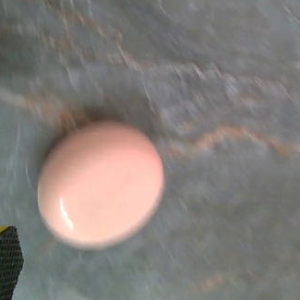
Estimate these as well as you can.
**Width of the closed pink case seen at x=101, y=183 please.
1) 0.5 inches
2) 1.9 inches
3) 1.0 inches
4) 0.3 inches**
2

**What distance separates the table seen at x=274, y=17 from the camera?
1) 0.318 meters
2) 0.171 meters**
2

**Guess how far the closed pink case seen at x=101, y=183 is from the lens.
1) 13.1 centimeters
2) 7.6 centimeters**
1

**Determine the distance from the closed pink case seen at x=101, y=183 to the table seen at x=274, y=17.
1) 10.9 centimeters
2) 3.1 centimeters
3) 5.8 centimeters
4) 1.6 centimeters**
1

